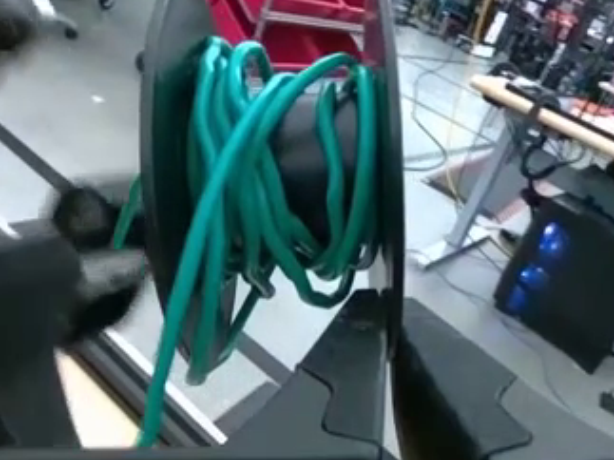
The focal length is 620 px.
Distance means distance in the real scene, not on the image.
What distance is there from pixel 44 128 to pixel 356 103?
2517mm

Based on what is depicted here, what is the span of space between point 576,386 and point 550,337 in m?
0.259

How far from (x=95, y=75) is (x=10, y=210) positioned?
1.365 metres

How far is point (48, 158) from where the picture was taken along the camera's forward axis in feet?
7.212

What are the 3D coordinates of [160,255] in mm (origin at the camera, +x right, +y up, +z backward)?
(-25, -4, -106)

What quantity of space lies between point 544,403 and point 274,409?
30 mm

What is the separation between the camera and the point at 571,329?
2222 millimetres

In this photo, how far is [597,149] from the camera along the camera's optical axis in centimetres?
191.4

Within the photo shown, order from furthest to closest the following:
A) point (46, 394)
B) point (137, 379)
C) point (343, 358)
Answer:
point (137, 379) → point (46, 394) → point (343, 358)

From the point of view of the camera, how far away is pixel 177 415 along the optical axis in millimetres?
394

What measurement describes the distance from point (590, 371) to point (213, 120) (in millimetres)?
2350

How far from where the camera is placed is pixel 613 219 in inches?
82.77

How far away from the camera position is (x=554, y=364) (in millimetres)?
2137

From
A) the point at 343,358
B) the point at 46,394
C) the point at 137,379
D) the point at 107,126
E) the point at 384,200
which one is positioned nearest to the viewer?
the point at 343,358

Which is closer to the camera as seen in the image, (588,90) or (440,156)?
(588,90)

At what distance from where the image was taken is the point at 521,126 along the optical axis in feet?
7.066

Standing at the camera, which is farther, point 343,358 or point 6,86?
point 6,86

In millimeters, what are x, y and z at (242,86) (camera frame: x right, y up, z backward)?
(-12, 27, -117)

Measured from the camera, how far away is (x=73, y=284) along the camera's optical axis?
5.73 inches

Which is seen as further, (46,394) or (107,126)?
(107,126)

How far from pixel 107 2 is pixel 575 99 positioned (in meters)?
3.032

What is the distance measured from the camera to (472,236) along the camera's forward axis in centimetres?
286.0

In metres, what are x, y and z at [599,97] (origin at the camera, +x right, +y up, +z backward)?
(1.040, 0.470, -2.127)
